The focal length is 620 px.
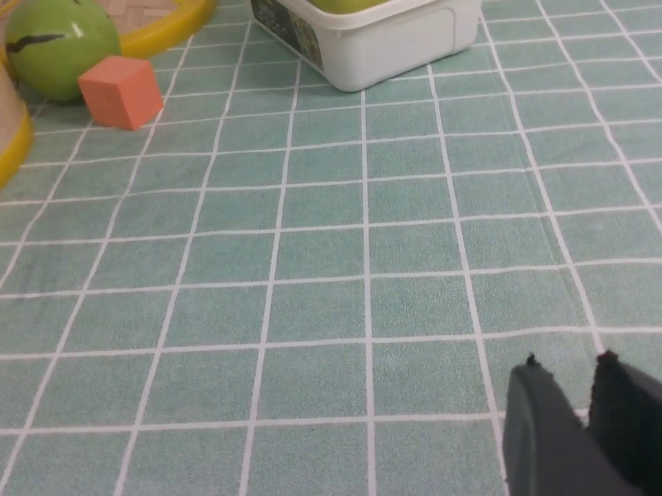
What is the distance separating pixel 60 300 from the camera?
0.33m

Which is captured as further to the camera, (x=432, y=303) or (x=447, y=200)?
(x=447, y=200)

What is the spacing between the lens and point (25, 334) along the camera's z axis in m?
0.31

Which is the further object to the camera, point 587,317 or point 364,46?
point 364,46

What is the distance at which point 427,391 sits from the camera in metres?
0.27

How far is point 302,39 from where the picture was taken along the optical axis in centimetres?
46.8

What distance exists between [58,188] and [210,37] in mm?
218

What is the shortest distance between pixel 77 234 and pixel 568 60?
0.36m

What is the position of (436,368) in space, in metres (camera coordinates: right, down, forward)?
(0.047, 0.054, 0.276)

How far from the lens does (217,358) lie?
292 millimetres

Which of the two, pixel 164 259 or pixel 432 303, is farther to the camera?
pixel 164 259

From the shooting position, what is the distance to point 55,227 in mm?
375

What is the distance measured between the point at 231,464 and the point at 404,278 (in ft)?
0.41

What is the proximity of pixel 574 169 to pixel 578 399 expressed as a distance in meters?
0.16

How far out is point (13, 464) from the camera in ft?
0.85

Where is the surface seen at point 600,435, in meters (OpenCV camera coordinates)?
(0.043, 0.030, 0.102)

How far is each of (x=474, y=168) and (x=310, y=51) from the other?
164mm

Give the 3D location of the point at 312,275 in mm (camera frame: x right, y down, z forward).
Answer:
(-10, 15, 326)

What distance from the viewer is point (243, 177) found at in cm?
39.8

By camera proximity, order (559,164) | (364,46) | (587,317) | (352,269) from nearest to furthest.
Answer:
1. (587,317)
2. (352,269)
3. (559,164)
4. (364,46)

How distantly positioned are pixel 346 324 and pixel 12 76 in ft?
1.19

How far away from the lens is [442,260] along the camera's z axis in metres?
0.33

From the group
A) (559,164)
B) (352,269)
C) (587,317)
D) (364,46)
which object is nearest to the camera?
(587,317)
